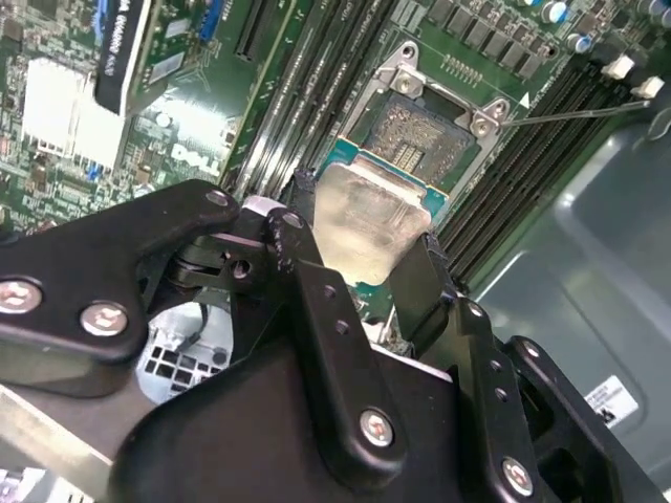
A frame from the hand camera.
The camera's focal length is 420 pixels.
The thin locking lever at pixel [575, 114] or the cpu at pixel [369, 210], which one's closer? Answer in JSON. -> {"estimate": "cpu"}
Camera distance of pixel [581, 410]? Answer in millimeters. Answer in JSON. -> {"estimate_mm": 96}
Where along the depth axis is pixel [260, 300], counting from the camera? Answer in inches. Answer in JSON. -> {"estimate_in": 4.2}
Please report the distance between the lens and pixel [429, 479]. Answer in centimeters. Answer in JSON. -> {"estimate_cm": 6.6}
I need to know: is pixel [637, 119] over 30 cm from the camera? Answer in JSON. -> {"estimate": false}
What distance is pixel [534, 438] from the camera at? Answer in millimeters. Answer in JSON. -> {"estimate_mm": 97}
